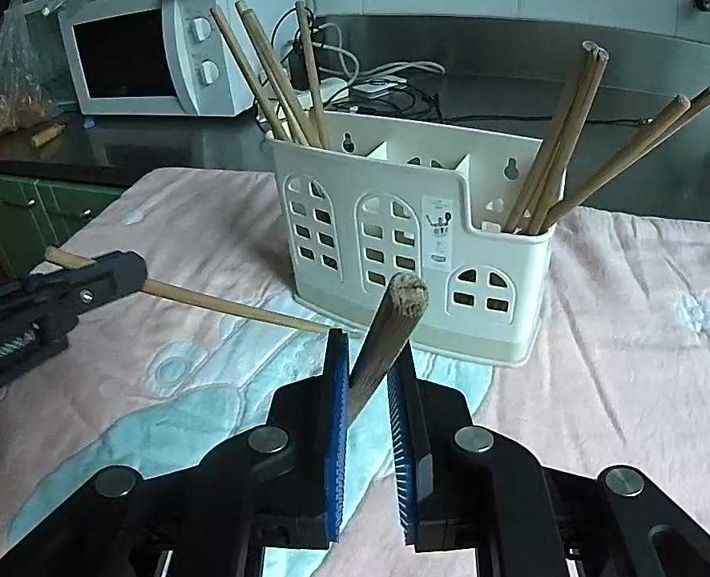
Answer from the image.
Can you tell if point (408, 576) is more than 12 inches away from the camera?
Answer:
no
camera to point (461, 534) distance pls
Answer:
Approximately 6.9 centimeters.
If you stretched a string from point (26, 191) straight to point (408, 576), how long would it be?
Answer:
I'd say 99.8 centimeters.
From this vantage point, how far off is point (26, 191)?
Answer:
Point (26, 191) sits about 84.4 centimeters away.
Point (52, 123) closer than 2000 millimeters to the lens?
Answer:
yes
